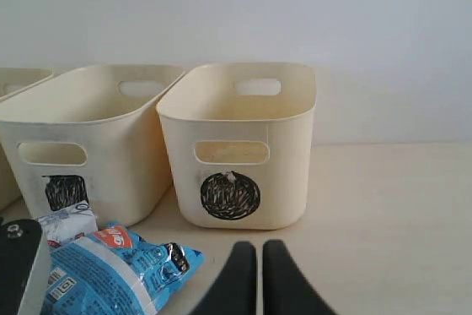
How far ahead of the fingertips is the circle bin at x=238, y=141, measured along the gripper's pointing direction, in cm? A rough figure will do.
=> 30
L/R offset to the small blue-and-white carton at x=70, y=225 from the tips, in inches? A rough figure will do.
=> 7 to the left
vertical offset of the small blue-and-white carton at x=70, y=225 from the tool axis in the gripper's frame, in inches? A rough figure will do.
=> 5 down
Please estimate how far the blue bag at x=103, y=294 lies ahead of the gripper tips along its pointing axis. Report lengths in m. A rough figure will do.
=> 0.17
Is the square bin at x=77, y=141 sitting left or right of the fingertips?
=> left
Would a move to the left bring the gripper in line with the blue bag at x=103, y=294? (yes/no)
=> yes
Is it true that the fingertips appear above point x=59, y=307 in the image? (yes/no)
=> yes
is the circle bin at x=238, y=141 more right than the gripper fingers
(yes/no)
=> no
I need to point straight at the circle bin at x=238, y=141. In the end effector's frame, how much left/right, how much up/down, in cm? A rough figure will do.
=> 2 to the left and 6 down
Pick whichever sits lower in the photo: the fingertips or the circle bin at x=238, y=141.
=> the fingertips
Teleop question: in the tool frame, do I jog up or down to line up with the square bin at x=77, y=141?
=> down
